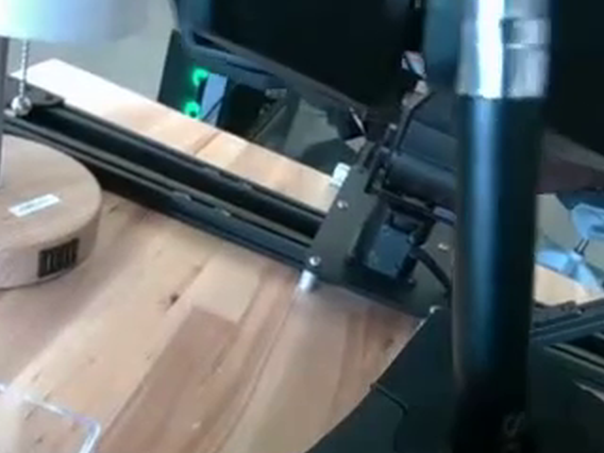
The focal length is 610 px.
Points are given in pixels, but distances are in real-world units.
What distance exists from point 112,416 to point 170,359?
55mm

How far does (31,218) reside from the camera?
0.433 metres

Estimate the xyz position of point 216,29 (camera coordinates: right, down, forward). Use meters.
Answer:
(-0.012, -0.030, 0.097)

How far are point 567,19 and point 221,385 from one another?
0.344 metres

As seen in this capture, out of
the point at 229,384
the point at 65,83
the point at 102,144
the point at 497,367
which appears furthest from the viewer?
the point at 65,83

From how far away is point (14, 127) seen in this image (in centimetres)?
54.5

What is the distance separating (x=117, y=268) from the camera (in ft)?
1.518

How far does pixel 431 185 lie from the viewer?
1.497 ft

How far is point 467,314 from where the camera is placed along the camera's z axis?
2.55 inches

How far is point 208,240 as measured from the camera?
52.0 cm

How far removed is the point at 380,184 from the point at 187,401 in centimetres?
21.1

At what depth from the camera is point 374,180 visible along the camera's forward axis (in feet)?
1.562

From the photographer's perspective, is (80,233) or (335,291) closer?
(80,233)

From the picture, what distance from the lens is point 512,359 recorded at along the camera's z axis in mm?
64

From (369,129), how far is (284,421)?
0.214m

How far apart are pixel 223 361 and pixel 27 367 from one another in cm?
11.1

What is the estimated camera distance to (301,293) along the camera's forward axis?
1.634 feet

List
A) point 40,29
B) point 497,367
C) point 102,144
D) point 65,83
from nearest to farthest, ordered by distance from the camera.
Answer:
point 497,367 < point 40,29 < point 102,144 < point 65,83

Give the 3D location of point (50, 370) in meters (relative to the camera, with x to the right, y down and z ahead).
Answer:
(-0.141, 0.083, 0.378)

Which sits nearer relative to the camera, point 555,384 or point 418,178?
point 555,384

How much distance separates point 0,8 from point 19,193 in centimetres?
16.2

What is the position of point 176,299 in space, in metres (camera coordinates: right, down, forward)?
(-0.086, 0.052, 0.455)

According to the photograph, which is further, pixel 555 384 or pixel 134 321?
pixel 134 321
